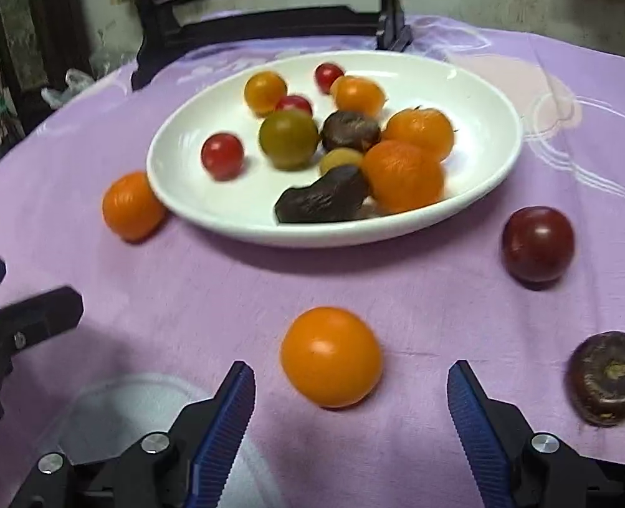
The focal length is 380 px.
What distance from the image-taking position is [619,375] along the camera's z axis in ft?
0.363

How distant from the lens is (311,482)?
0.126 m

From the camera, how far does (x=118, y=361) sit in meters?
0.176

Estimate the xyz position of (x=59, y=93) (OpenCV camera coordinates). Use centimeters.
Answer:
(-89.8, -56.1, 104.3)

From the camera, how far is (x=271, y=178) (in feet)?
0.810

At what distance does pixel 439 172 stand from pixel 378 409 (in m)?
0.117

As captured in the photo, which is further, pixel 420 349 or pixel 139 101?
pixel 139 101

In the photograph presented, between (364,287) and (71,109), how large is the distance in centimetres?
51.1

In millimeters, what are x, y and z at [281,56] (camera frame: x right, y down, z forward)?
(-41, -238, 419)

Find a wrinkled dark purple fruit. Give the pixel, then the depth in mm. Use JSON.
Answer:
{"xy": [610, 376], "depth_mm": 113}

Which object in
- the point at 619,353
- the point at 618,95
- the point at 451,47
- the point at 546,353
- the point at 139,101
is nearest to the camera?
the point at 619,353

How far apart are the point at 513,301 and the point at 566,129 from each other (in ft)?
0.578

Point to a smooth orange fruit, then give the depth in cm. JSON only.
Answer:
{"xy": [331, 356], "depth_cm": 13.1}

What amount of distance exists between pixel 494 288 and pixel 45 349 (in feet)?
0.840

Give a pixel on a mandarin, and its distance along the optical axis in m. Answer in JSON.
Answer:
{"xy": [132, 205], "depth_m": 0.219}

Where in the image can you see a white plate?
[238,219]

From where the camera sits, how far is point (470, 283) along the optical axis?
17.6 centimetres

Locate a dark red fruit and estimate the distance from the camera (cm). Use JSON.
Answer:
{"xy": [537, 244], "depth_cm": 15.3}

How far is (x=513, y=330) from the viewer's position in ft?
0.509

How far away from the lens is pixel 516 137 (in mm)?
199

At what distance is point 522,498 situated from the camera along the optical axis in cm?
5.6

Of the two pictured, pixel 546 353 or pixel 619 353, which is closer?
pixel 619 353
